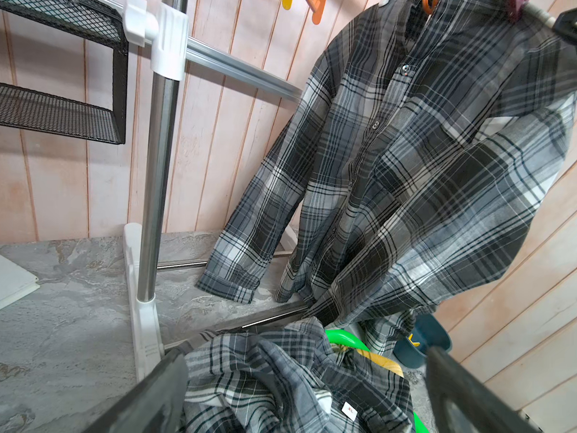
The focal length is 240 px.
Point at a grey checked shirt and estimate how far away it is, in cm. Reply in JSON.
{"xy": [417, 152], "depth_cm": 34.4}
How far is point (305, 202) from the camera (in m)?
0.453
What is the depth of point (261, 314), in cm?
50.5
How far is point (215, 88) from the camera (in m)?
0.481
